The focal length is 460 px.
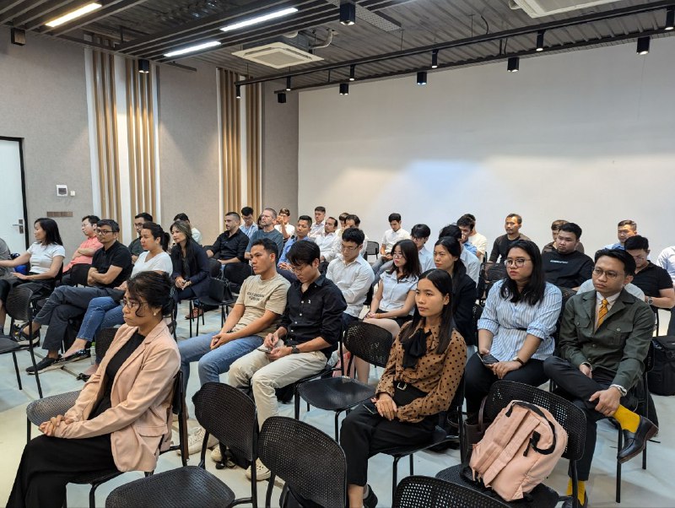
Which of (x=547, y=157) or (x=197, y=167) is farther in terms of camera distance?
(x=197, y=167)

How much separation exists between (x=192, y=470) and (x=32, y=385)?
107 inches

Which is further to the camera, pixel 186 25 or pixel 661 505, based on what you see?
pixel 186 25

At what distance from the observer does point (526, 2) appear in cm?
434

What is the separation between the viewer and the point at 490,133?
7.93 meters

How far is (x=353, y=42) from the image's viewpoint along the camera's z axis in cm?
758

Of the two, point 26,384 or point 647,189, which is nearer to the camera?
point 26,384

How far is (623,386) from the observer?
233 cm

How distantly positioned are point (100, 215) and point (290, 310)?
18.9ft

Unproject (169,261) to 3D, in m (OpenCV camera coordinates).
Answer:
(-1.54, 0.07, 4.18)

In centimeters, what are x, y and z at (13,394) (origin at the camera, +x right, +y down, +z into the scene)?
(-258, 112, 363)

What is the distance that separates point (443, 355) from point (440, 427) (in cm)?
50

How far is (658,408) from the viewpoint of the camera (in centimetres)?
353

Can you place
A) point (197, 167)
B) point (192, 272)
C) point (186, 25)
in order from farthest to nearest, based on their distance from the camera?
point (197, 167) → point (186, 25) → point (192, 272)

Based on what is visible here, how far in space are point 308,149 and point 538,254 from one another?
8.25 m

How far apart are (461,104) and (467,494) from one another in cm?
786

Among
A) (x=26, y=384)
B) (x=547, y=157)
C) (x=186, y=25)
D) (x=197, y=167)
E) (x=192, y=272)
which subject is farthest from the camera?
(x=197, y=167)

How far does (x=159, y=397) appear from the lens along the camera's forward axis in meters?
2.05

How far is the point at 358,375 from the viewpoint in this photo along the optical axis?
3.54 meters

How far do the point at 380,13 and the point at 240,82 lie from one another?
11.9 ft

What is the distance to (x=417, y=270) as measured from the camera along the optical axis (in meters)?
3.72

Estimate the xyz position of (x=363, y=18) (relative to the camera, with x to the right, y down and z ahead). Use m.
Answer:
(0.36, -3.30, 6.39)

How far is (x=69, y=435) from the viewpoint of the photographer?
1.91 meters
